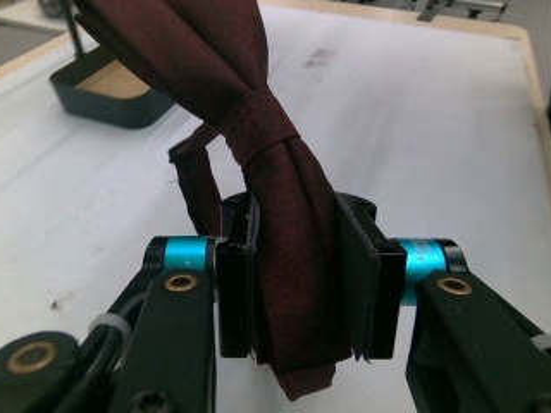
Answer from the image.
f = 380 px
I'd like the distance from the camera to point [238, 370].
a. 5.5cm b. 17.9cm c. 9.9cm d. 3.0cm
b
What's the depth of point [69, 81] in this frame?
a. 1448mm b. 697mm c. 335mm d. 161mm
c
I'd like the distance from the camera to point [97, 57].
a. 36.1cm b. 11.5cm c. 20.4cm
a
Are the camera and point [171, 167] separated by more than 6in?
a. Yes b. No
a
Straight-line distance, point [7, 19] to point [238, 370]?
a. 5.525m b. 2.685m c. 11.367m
b
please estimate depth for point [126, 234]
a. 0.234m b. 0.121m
a
